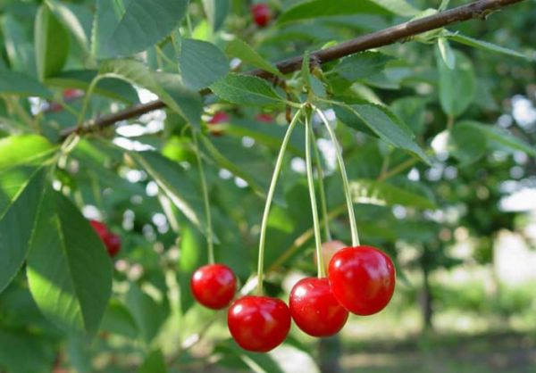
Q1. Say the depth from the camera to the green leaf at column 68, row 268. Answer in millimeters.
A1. 331 millimeters.

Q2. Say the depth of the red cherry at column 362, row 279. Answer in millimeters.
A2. 254 millimeters.

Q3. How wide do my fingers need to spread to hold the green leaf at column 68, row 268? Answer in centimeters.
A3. 3.0 centimeters.

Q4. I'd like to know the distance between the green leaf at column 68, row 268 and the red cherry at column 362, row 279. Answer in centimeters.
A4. 12.4 centimeters.

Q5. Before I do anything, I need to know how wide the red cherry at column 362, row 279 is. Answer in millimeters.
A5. 20 millimeters.

